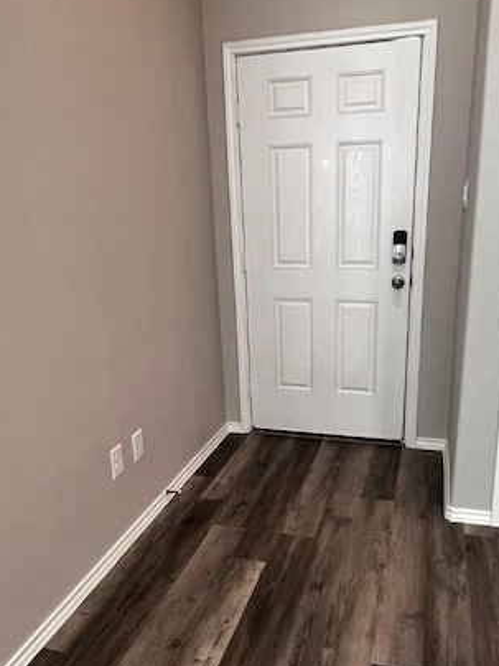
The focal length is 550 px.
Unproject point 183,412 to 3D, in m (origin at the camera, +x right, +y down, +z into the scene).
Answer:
(-0.32, 0.41, 2.68)

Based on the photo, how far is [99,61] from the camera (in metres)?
2.00

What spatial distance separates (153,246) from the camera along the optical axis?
2390mm

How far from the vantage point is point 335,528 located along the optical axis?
2.19 meters

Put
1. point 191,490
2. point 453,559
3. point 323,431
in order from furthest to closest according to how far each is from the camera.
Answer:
point 323,431 > point 191,490 > point 453,559

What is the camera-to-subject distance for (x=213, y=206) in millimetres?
3010

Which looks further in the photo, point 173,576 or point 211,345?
point 211,345

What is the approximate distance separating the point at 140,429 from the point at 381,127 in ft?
5.94

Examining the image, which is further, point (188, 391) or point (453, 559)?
point (188, 391)

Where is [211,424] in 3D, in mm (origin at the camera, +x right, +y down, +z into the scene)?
(-205, 528, 3028)

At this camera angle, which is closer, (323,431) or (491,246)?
(491,246)

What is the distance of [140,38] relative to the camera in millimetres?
2266

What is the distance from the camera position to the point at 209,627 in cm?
171

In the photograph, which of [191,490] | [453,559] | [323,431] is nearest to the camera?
[453,559]

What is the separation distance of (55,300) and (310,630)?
4.34ft

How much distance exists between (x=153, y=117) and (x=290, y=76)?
0.82m

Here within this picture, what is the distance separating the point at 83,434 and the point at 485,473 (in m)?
1.57

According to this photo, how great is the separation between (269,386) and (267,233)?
87 cm

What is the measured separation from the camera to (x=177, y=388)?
8.56ft

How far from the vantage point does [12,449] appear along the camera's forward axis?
1.59 metres

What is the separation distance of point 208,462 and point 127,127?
164 cm

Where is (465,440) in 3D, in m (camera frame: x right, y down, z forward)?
(0.87, 0.44, 2.13)

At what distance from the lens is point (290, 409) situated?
10.3 ft
